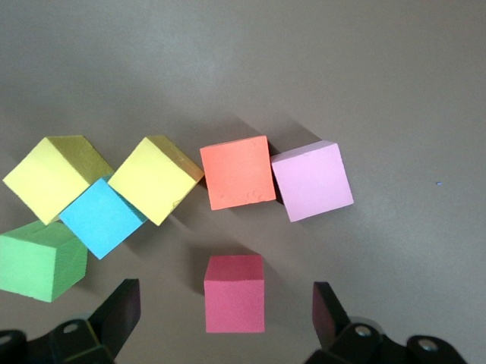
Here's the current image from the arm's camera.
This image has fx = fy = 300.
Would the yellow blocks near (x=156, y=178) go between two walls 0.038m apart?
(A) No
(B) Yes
A

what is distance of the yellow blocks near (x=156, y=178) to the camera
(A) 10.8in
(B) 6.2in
A

